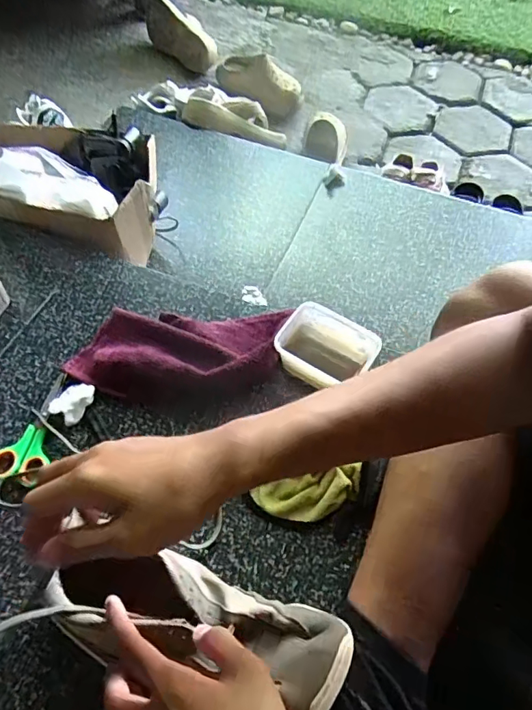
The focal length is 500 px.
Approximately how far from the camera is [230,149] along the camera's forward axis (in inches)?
41.35

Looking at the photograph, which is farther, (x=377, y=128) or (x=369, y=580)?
(x=377, y=128)

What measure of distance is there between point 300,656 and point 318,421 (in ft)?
0.619

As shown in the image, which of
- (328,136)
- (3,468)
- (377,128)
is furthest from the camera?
(377,128)

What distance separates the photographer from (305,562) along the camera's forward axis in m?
0.491

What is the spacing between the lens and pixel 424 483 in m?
0.418

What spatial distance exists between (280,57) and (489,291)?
1327mm

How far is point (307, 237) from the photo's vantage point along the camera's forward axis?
933mm

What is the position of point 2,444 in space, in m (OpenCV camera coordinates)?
(-0.294, 0.099, 0.554)

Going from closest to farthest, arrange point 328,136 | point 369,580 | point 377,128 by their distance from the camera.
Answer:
point 369,580 → point 328,136 → point 377,128

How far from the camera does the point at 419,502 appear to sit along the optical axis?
41.8 centimetres

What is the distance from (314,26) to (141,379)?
154.1 cm

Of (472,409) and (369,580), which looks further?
(369,580)

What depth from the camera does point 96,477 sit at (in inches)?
12.18

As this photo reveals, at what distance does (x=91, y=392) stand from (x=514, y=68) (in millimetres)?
1564

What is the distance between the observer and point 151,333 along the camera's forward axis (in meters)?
0.600

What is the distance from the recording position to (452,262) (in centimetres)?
89.6

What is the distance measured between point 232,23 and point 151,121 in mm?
690

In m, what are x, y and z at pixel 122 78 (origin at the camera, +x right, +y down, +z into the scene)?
(-0.399, -0.771, 1.385)

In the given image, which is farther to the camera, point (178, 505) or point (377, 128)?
point (377, 128)

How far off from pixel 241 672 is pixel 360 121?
1347 mm

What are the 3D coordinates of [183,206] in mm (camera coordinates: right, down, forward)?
(-157, -284, 950)

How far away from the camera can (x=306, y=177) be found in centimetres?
100.0
